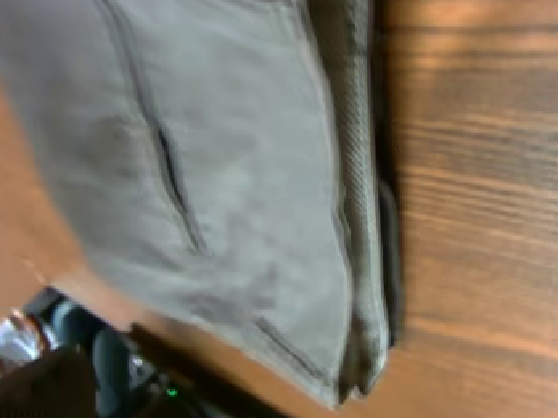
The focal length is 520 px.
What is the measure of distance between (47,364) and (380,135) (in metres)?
0.130

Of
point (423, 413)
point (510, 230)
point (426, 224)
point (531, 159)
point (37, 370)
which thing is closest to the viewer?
point (37, 370)

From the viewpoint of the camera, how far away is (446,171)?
17.0cm

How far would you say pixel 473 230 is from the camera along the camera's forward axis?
177 millimetres

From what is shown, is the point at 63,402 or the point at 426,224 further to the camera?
the point at 426,224

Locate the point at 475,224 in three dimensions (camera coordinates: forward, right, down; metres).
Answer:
(0.175, 0.068, 0.005)

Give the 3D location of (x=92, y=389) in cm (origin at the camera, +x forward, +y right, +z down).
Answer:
(10.2, -3.4, 3.3)

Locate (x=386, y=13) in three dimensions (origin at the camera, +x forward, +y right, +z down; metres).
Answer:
(0.149, 0.032, -0.058)

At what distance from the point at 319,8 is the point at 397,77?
0.118 ft

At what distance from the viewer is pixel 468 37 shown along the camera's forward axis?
13.5cm

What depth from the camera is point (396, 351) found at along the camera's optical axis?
0.265 m

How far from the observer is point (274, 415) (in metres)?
0.481

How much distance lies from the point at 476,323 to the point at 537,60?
0.118m

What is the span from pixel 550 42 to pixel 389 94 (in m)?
0.056

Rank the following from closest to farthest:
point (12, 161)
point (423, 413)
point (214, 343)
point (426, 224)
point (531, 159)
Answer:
point (531, 159) < point (426, 224) < point (423, 413) < point (214, 343) < point (12, 161)

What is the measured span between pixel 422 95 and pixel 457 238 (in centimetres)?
5.8

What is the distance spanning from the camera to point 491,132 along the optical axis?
14.8 cm

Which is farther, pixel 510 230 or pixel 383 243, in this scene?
pixel 383 243

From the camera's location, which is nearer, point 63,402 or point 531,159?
point 63,402

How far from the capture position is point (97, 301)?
29.45 inches

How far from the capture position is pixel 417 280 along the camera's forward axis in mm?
217

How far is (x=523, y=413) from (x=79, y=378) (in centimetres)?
19.8

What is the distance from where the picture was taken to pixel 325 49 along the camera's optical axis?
0.483 ft
